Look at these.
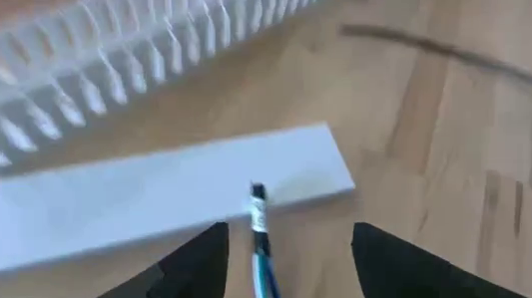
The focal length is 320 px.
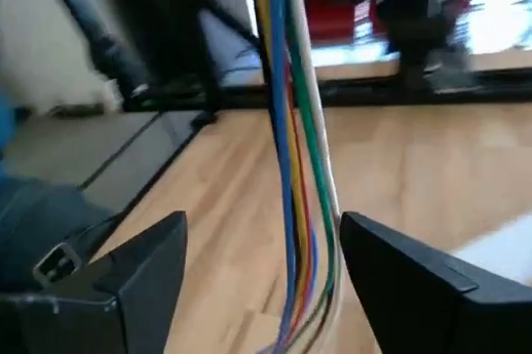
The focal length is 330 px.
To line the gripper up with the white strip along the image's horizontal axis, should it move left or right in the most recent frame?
Right.
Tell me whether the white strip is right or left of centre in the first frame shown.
Left.
